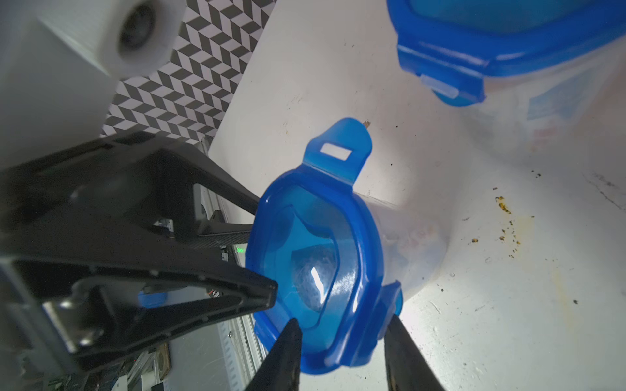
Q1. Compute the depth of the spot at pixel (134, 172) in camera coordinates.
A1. Roughly 10.8 centimeters from the viewpoint.

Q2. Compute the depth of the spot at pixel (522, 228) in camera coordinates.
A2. Roughly 16.1 centimeters from the viewpoint.

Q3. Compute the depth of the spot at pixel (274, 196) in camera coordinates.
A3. Roughly 11.4 centimeters from the viewpoint.

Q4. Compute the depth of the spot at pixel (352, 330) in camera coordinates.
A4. Roughly 8.3 centimeters from the viewpoint.

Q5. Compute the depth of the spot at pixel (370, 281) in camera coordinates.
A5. Roughly 7.9 centimeters from the viewpoint.

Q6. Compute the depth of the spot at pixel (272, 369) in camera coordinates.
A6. Roughly 6.4 centimeters from the viewpoint.

